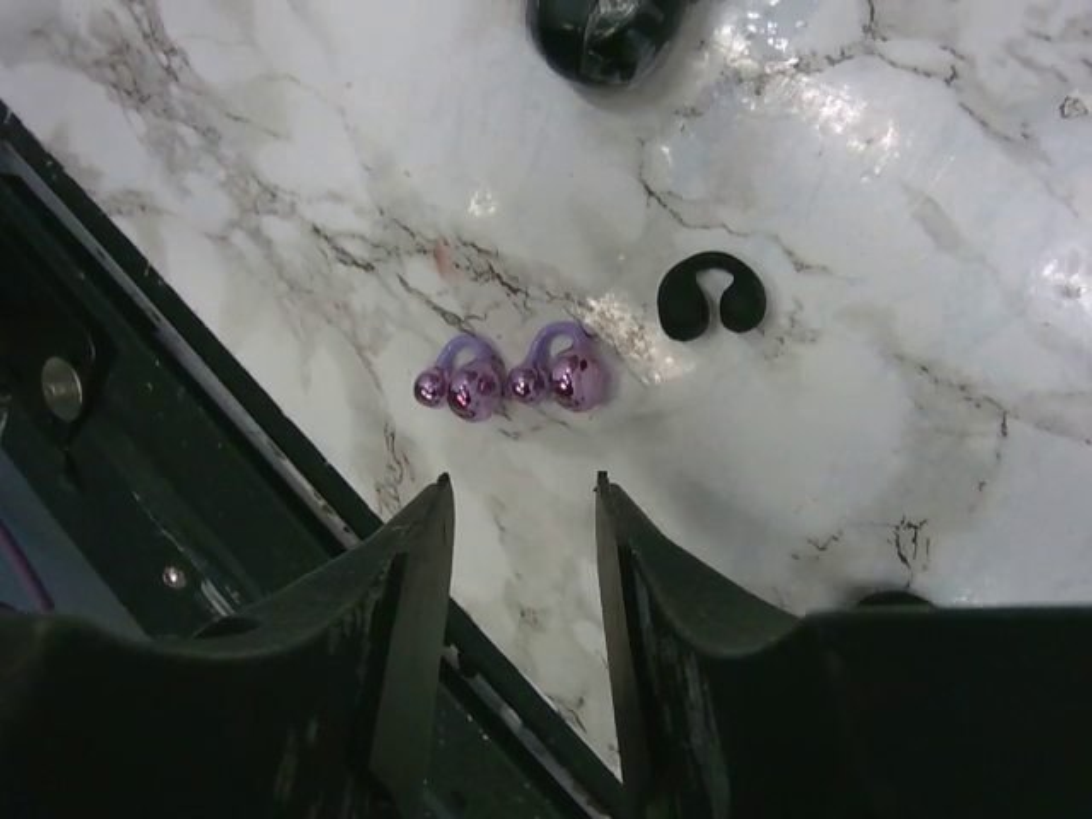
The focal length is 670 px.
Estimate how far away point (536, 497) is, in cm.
21.3
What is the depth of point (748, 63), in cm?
16.3
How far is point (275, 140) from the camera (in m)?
0.233
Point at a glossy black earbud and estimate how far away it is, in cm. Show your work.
Location: (679, 299)
Opposite edges: (658, 302), (762, 286)
Span in the image = √((762 - 658)² + (302 - 286)²) = 105 px
Actual span ≈ 2.6 cm
Distance from the camera = focal length × actual span / span in the image = 670 × 2.6 / 105 = 16.6 cm
